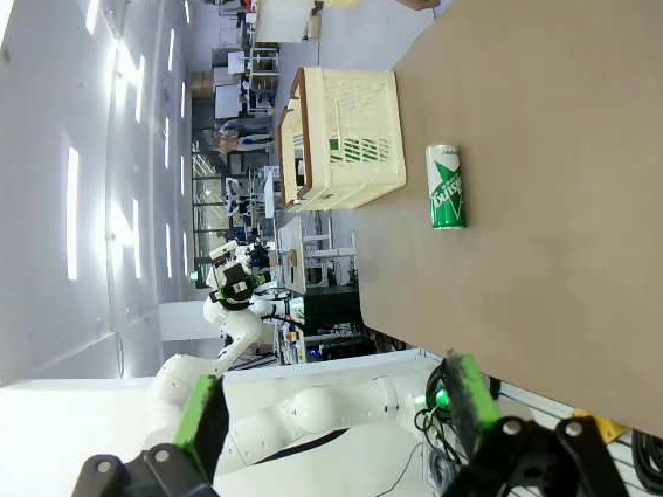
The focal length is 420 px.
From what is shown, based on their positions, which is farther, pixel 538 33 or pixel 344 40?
pixel 344 40

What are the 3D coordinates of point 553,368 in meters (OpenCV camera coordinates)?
(0.272, 0.147, 0.452)

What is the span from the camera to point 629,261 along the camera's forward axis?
340 millimetres

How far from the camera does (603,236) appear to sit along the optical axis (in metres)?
0.372

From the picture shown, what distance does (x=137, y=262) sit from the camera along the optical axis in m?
4.265

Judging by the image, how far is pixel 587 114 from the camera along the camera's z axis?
1.227 ft

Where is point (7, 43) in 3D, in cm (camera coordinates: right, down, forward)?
(-205.2, -130.1, 185.2)

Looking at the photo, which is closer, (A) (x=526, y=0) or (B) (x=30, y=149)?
(A) (x=526, y=0)

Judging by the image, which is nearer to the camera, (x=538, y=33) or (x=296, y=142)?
(x=538, y=33)

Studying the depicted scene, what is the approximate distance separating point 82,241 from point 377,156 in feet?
10.412

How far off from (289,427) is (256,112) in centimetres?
509.9

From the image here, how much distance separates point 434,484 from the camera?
1.045 meters

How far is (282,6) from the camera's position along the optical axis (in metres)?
4.352

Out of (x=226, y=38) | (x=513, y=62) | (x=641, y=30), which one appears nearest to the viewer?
(x=641, y=30)

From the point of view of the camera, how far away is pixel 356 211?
1.162m

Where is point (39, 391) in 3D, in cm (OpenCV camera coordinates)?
(-142.7, 68.4, 161.4)

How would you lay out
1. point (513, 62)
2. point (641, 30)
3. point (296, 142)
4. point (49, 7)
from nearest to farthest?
point (641, 30) < point (513, 62) < point (296, 142) < point (49, 7)

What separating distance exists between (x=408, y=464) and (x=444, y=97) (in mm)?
1196

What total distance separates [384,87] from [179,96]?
504.7cm

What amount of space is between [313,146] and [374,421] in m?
0.654

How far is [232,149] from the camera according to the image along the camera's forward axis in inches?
208.76

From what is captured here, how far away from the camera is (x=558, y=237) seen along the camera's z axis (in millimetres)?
440

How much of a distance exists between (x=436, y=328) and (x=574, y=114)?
47.1 cm
